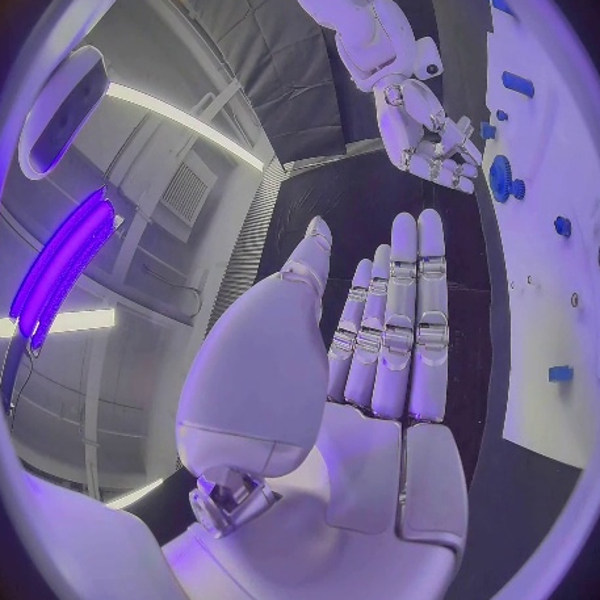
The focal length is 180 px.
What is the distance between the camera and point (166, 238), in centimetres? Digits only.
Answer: 179.5
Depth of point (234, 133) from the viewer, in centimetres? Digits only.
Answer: 207.6
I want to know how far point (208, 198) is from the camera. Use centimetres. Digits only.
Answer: 218.4
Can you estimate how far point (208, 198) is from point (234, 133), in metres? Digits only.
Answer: 0.863
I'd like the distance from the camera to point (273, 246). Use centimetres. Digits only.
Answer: 137.0
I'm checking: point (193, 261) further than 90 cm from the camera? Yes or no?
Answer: yes
